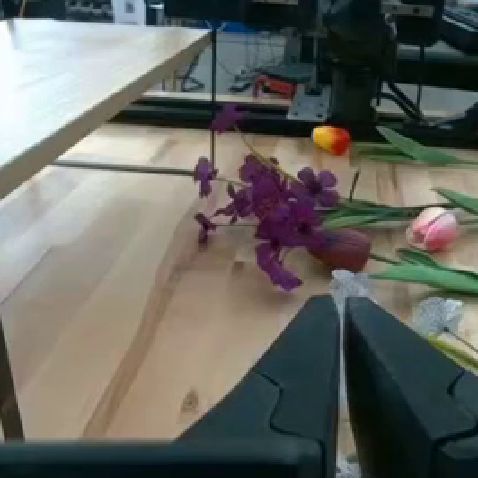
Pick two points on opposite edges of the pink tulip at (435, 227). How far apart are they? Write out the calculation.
True size: about 4.2 cm
Endpoints: (416, 247), (451, 212)
Apparent size = sqrt((451 - 416)^2 + (247 - 212)^2) = 49 px
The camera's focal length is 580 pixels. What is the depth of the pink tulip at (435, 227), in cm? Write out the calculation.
Distance = focal length * true size / apparent size = 580 * 4.2 / 49 = 49.7 cm
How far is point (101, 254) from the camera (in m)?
0.46
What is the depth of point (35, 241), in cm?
46.9
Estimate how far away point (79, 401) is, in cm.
31.5
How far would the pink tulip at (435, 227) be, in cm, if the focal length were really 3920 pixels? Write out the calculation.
Distance = focal length * true size / apparent size = 3920 * 4.2 / 49 = 336.0 cm
